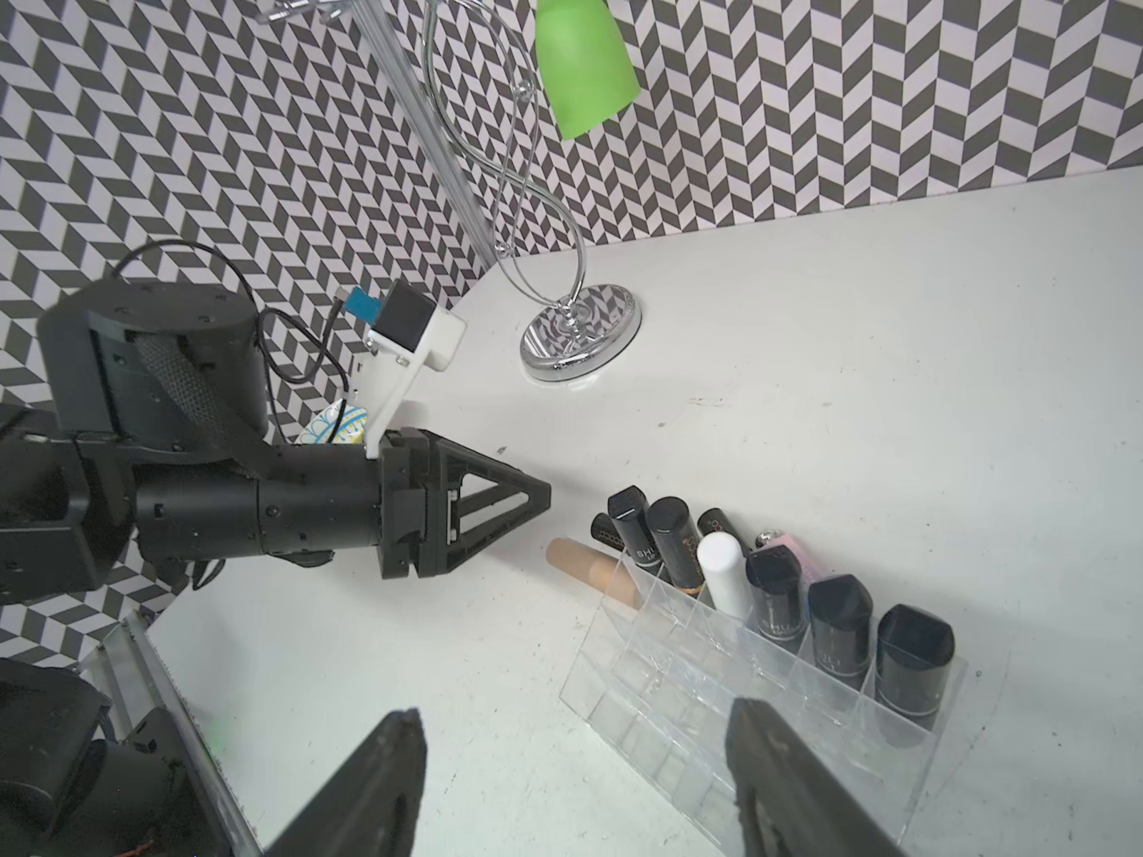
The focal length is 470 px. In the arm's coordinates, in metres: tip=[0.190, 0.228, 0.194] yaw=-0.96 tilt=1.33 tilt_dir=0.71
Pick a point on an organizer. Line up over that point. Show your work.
Organizer: at (679, 711)
Spot straight below the gripper: below the picture
Gap right in the picture ≈ -0.004 m
Gap up in the picture ≈ 0.070 m
Picture right, in the arm's axes = (cos(yaw), sin(yaw)) = (cos(-0.96), sin(-0.96)) = (0.574, -0.819)
Picture up, in the arm's axes = (-sin(yaw), cos(yaw)) = (0.819, 0.574)
Move = gap right * picture right + gap up * picture up = -0.004 * (0.574, -0.819) + 0.070 * (0.819, 0.574) = (0.055, 0.043) m
Goal = tip + move = (0.190, 0.228) + (0.055, 0.043) = (0.245, 0.271) m
Distance to move = sqrt(0.055^2 + 0.043^2) = 0.070 m
Lined up before moving (within 0.02 m)? 0.070 >= 0.02, so no
